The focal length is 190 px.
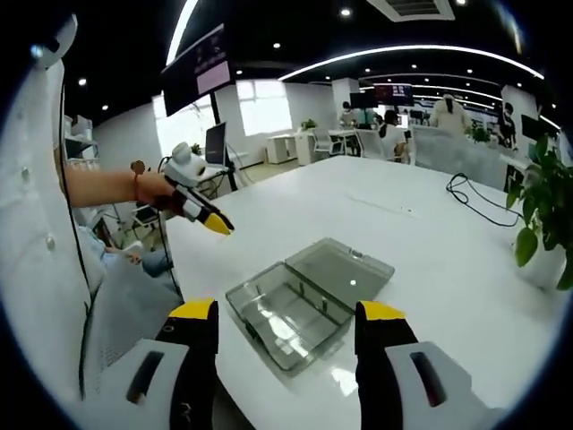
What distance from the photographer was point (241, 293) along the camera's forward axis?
0.280 meters

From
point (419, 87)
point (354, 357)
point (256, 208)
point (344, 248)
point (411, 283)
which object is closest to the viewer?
point (354, 357)

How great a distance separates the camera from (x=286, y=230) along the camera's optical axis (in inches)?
19.49

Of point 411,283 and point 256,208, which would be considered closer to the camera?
point 411,283

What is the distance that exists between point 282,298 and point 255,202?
475 mm

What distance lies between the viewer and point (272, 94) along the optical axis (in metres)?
4.695

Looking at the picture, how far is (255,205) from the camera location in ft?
2.230

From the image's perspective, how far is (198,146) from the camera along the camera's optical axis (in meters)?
2.926

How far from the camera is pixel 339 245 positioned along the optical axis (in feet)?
1.165

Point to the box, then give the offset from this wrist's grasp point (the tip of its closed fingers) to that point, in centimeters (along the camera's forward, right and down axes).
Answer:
(309,300), offset (15.7, 3.1, 6.9)

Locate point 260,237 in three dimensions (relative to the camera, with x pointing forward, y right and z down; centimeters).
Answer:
(48.4, -6.8, 4.9)

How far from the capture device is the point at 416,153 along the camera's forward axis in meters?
1.394

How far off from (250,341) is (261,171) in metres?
4.427

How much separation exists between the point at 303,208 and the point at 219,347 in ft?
1.524

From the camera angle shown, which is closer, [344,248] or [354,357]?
[354,357]

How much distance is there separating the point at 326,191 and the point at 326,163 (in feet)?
1.573

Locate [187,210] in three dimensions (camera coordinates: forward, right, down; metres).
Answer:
(0.301, -0.176, -0.014)

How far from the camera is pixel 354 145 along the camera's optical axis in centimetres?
363.2
